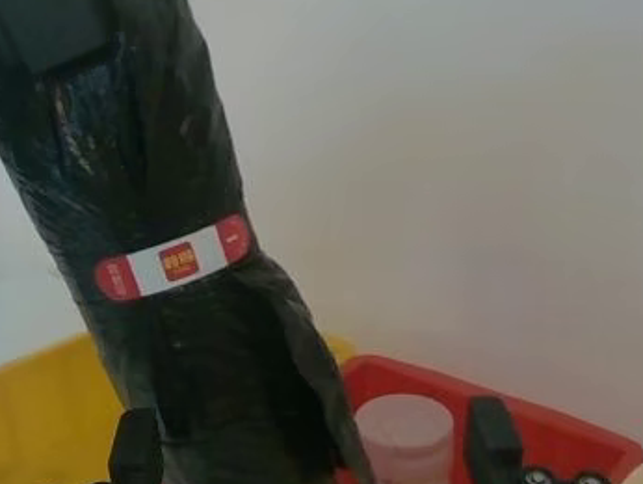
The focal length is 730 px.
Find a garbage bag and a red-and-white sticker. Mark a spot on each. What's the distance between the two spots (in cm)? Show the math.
Garbage bag: pixel (118, 149), depth ~ 15.6 cm
Red-and-white sticker: pixel (170, 265), depth ~ 17.0 cm
Offset across the image ~ 2.6 cm
Depth offset = 17.0 - 15.6 = 1.4 cm
Distance = sqrt(offset across the image**2 + depth offset**2) = sqrt(2.6**2 + 1.4**2) = 3.0 cm
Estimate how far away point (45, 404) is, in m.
0.498
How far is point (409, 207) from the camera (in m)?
0.496
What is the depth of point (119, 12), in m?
0.143
